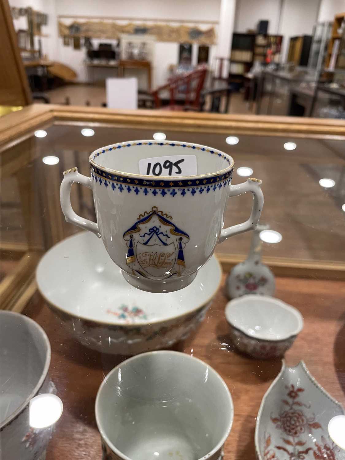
width (the white teacup seen at [159, 209]) (inches): 4.7
width (the small porcelain bowl seen at [263, 325]) (inches): 2.5
the partial porcelain bowl seen at [117, 300] max extent (inches): 5.3
farther target (the white teacup seen at [159, 209], the partial porcelain bowl seen at [117, 300]): partial porcelain bowl
